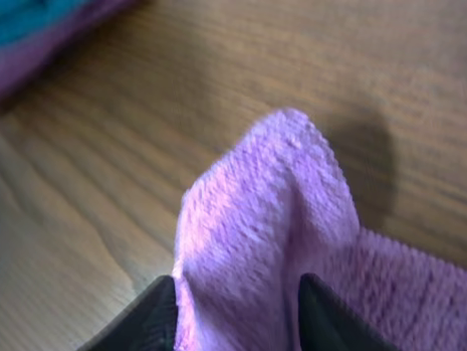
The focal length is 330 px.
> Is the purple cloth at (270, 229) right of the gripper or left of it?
right
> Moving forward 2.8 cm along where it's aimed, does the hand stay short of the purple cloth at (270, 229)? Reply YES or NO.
NO
